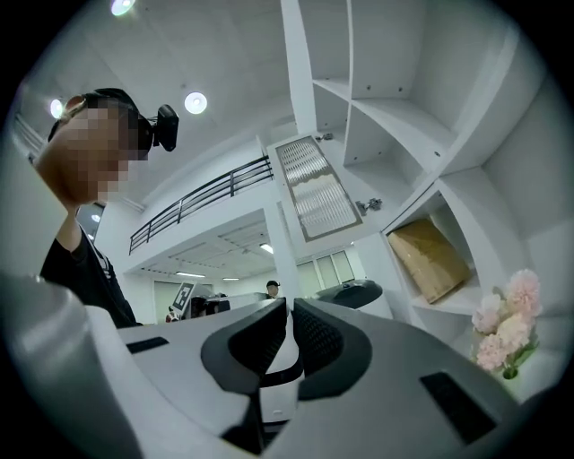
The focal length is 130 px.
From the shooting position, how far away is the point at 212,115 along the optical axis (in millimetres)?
2496

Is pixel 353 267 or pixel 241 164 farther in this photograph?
pixel 353 267

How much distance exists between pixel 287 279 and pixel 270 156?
4.615ft

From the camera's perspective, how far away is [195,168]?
3.549 m

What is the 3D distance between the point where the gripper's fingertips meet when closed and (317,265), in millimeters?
6002

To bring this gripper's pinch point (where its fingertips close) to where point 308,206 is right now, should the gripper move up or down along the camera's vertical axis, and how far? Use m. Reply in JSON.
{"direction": "up", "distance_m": 0.145}

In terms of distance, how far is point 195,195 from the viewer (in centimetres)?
291.0

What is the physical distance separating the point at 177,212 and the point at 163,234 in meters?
0.667

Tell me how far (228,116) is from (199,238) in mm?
3038

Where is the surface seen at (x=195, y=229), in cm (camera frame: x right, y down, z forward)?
(-178.7, -3.2, 231.7)

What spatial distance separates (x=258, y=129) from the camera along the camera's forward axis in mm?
3103

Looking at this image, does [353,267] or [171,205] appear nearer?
[171,205]

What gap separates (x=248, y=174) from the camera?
104.58 inches

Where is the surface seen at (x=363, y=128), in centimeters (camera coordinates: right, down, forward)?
(26.1, -35.6, 37.1)

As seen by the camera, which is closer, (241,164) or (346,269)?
(241,164)

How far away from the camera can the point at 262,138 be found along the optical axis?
3342 millimetres

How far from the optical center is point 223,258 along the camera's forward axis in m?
4.135

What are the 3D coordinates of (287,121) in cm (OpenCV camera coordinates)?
(-3.5, -292.2, 304.6)

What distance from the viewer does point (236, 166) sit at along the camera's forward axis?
3144 millimetres

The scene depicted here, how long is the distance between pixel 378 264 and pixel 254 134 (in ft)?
13.205

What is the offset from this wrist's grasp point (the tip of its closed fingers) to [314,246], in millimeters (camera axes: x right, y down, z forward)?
(94, 2, 346)

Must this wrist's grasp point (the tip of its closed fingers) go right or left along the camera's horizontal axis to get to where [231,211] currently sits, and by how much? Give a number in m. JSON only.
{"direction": "left", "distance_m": 0.950}

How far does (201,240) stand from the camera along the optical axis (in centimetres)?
252.3

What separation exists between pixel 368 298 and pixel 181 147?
500.2 cm

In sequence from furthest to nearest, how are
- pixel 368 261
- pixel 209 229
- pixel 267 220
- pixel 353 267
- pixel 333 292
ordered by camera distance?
pixel 353 267 → pixel 209 229 → pixel 267 220 → pixel 368 261 → pixel 333 292

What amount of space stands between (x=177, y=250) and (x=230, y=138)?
10.528 feet

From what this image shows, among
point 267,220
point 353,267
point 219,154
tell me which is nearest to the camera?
point 267,220
